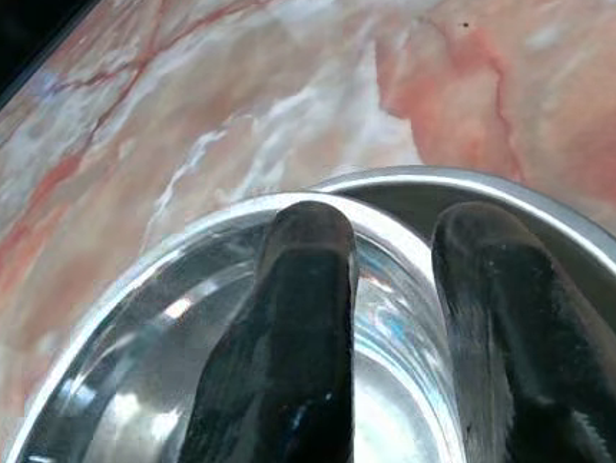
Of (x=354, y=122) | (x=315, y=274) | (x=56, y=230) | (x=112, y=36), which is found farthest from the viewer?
(x=112, y=36)

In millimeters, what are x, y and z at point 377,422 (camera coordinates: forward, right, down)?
(160, 20, 54)

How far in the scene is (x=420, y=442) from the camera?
0.147 meters

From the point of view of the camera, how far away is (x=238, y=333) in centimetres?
6.9

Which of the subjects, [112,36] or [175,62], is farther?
[112,36]

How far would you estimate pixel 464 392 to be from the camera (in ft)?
0.268

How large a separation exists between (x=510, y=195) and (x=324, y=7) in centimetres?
23.2

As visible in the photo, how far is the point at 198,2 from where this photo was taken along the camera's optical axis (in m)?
0.494

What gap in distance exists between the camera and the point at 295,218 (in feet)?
0.322

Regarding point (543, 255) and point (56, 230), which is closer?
point (543, 255)

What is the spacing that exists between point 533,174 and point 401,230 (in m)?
0.072

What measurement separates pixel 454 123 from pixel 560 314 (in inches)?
6.42

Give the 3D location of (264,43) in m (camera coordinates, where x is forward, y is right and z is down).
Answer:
(0.364, -0.027, -0.116)

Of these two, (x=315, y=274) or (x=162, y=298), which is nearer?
(x=315, y=274)

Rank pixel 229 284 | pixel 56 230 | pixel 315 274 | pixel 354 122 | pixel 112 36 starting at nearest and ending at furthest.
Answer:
pixel 315 274, pixel 229 284, pixel 354 122, pixel 56 230, pixel 112 36

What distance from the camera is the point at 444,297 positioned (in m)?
0.090

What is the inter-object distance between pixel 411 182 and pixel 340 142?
0.296 feet

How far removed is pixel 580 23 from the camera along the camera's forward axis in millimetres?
208

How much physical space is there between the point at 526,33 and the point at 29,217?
38.2 cm

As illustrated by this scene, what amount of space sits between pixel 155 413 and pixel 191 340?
0.025 m

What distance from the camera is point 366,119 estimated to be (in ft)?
0.831

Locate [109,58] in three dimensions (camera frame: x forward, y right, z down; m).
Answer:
(0.563, -0.186, -0.163)

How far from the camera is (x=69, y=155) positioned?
475 mm
